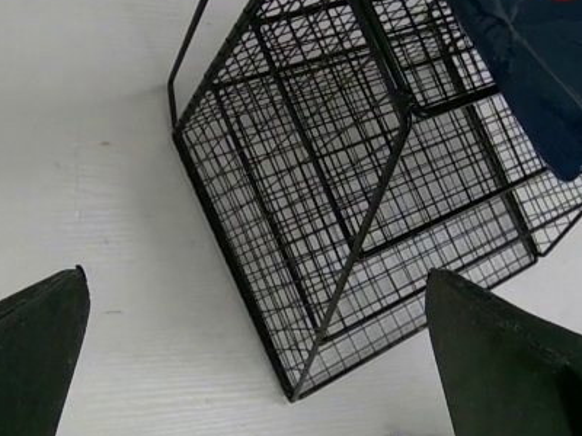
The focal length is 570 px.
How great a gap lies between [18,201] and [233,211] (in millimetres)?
136

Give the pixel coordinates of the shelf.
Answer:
[374, 166]

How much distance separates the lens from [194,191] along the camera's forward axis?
15.12 inches

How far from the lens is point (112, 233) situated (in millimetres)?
358

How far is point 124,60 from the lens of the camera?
382 millimetres

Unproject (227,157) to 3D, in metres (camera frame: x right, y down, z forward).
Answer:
(-0.044, -0.042, 0.397)

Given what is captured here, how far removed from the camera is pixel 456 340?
127mm

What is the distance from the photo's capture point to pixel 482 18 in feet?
0.596

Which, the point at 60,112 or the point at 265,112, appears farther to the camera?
the point at 265,112

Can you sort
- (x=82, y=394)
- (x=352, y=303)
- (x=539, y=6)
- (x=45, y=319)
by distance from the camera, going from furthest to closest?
(x=352, y=303) → (x=82, y=394) → (x=539, y=6) → (x=45, y=319)

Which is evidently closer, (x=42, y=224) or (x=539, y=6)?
(x=539, y=6)

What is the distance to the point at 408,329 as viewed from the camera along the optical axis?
427 mm

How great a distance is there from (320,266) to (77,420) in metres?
0.187

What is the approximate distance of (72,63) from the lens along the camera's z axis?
0.368 meters

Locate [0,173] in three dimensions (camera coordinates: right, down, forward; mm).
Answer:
(-176, -27, 339)

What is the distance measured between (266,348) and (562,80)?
0.868 ft

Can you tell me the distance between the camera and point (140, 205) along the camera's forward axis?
0.368m

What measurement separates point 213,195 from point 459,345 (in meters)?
0.281
